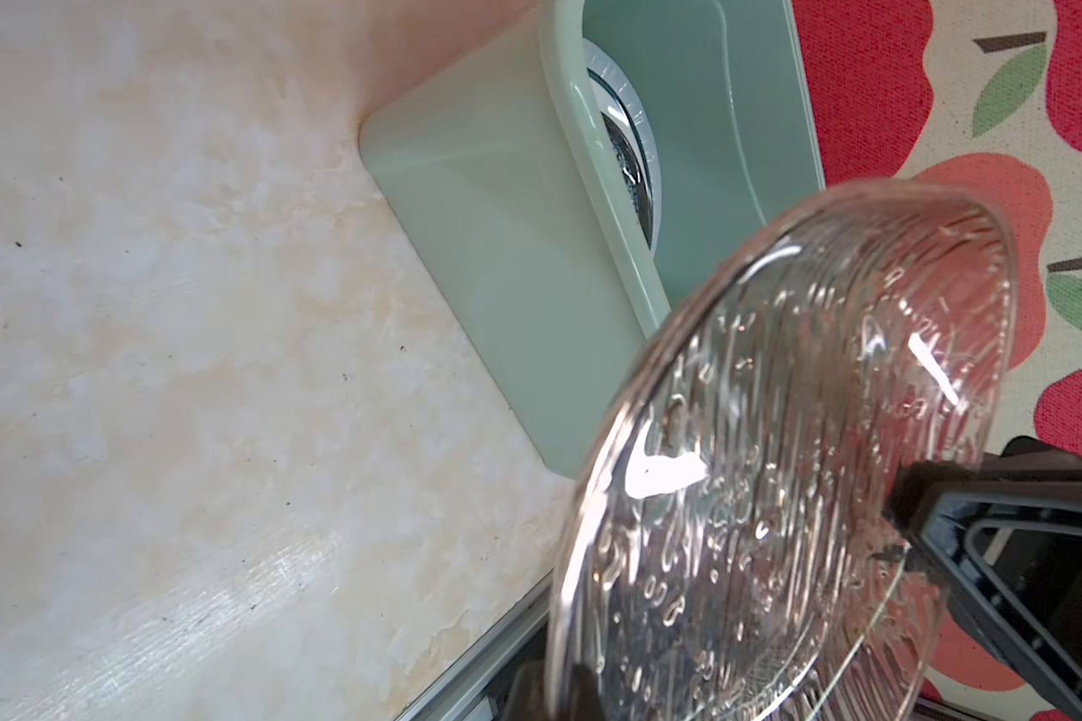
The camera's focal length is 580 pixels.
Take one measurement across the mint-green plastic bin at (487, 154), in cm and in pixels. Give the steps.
Actual span ≈ 28.9 cm
Edges: (454, 311), (794, 28)
Span in pixels = √((794 - 454)² + (311 - 28)²) = 442 px
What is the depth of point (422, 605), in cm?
40.7
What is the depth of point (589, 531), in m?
0.09
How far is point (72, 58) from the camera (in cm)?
25.9
